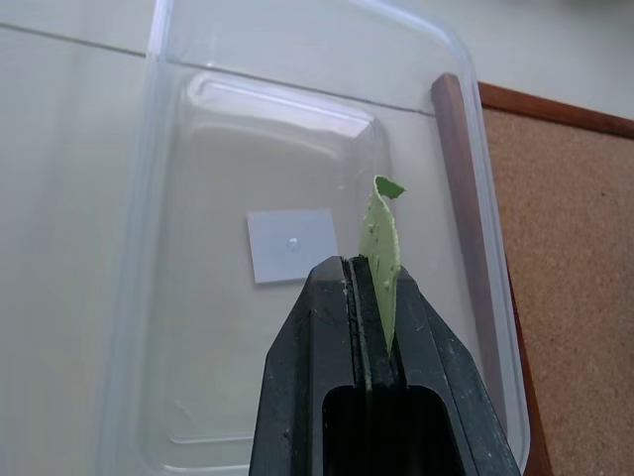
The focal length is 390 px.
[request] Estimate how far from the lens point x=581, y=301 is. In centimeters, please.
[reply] ~25.7 cm
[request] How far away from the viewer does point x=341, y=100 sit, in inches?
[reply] ~8.7 in
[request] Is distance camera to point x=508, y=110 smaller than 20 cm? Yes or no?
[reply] no
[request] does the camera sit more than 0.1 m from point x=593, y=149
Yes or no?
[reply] yes
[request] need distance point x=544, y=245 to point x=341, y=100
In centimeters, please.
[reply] ~16.6 cm
